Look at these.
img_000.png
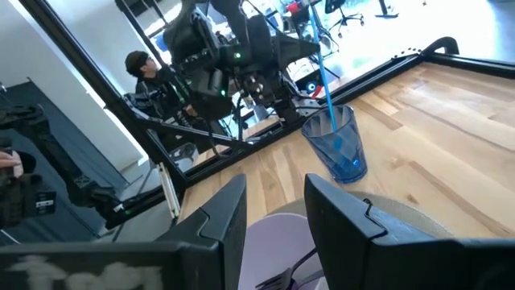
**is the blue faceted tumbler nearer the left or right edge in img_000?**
right

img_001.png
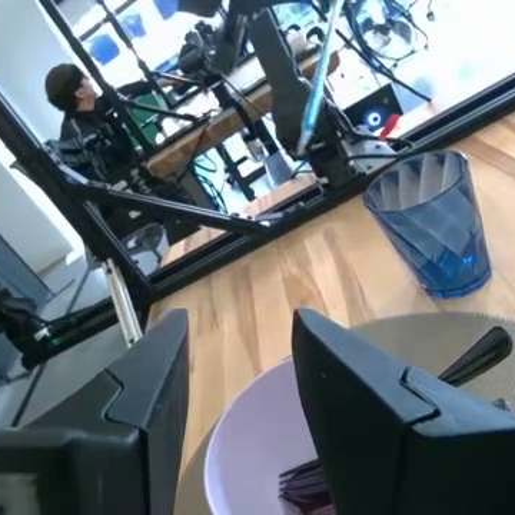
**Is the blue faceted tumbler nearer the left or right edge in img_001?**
right

